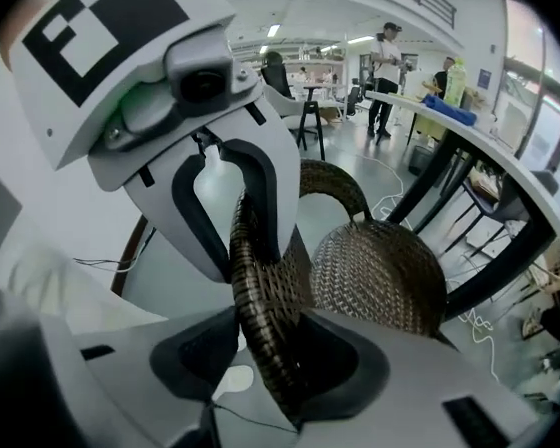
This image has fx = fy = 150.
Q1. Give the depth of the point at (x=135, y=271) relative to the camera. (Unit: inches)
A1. Roughly 32.9 in from the viewpoint.

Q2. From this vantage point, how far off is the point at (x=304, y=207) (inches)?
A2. That's 48.3 in.

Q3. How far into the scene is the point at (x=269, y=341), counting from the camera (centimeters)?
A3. Maybe 8.2 cm.

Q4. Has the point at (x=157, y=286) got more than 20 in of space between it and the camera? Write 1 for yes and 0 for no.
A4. 1

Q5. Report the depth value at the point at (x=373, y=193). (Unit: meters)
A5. Maybe 1.206 m.

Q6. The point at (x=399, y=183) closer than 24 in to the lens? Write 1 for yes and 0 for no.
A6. 0

